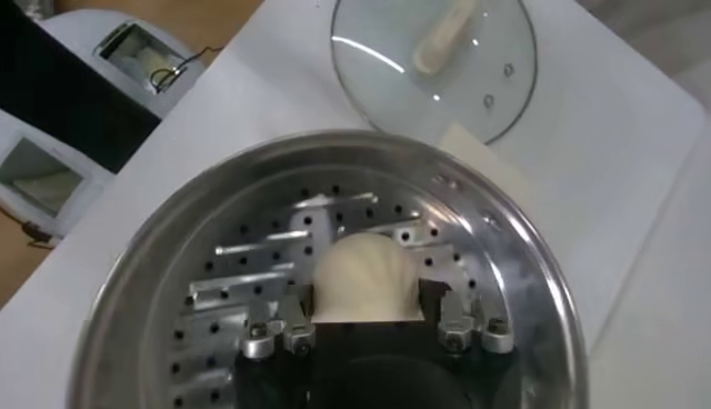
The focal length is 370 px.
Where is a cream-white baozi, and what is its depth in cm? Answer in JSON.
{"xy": [364, 275], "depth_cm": 21.7}
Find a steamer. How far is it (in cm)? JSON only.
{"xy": [522, 267], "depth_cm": 26.6}
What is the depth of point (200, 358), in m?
0.26
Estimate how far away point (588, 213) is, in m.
0.50
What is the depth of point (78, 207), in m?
0.87
